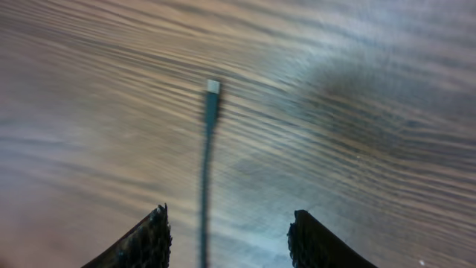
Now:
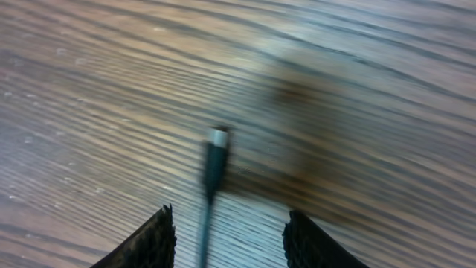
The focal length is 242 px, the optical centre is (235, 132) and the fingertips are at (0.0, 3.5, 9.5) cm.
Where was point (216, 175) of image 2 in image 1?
[212, 115]
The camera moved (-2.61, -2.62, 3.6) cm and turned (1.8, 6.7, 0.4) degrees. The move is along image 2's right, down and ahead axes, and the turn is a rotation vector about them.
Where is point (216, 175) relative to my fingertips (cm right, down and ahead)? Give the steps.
Same point in image 1: (212, 115)
Lens distortion: small
With the camera's turn undone = (212, 115) rotated by (-1.8, -6.7, -0.4) degrees = (183, 123)
Parallax in y = 123 - 175 = -52 px
Pixels from centre = 123 - 132 = -9 px
Depth = (focal length * move down - pixels from centre * move ahead) / parallax = (242 * (-2.62) - (-9) * 3.6) / (-52) = (-634.04 - (-32.4)) / (-52) = -601.64 / (-52) = 11.6 cm
Right of the camera = (x - centre x) * depth / focal length = (216 - 235) * 11.6 / 242 = -0.9 cm
Down from the camera = (y - centre y) * depth / focal length = (175 - 132) * 11.6 / 242 = 2.1 cm
From the fingertips = (right, down, depth) - fingertips = (-0.9, 2.1, 11.6) - (0.0, 3.5, 9.5) = (-0.9, -1.4, 2.1) cm
Between the fingers? no
